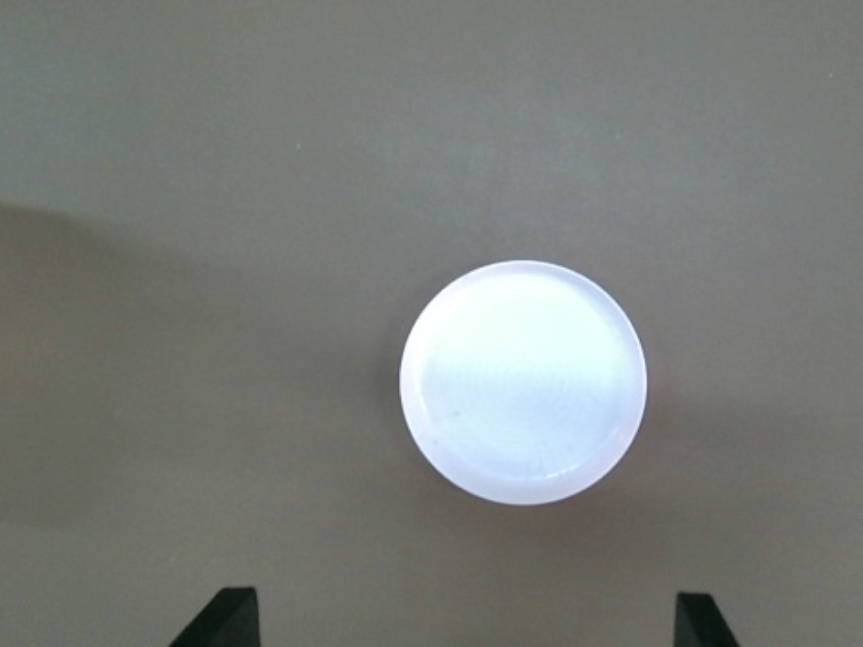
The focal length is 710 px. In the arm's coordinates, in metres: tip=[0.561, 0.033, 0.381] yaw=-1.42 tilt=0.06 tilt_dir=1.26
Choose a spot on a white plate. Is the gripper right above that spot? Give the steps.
White plate: at (521, 361)
Where the gripper would land: (527, 383)
Offset right in the picture ≈ -0.004 m
Offset up in the picture ≈ 0.017 m
Picture right, in the arm's axes = (cos(yaw), sin(yaw)) = (cos(-1.42), sin(-1.42)) = (0.150, -0.989)
Picture up, in the arm's axes = (-sin(yaw), cos(yaw)) = (0.989, 0.150)
Move = offset right × picture right + offset up × picture up = -0.004 × (0.150, -0.989) + 0.017 × (0.989, 0.150) = (0.016, 0.007) m
New position = tip + move = (0.561, 0.033) + (0.016, 0.007) = (0.577, 0.040) m
Distance to move = √(0.016² + 0.007²) = 0.017 m
Lined up (within 0.02 m)? 0.017 < 0.02, so yes
